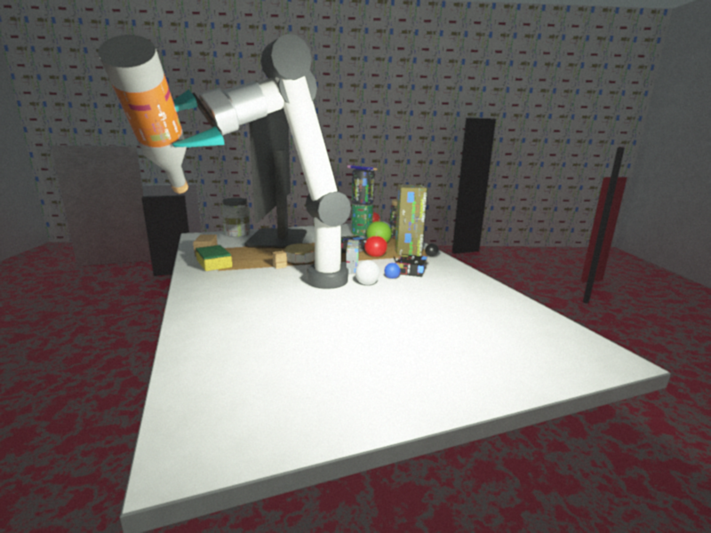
Input: Next: the spot at pixel 275,237 or the sponge at pixel 213,258, which is closer to the camera?
Output: the sponge at pixel 213,258
Input: camera to the block at pixel 279,259 longer than camera to the can at pixel 361,218? (Y/N)
Output: N
Input: dist the sponge at pixel 213,258 to the block at pixel 279,259? Roughly is fine. Say it as you would aloud.
Output: one hundred sixty-two millimetres
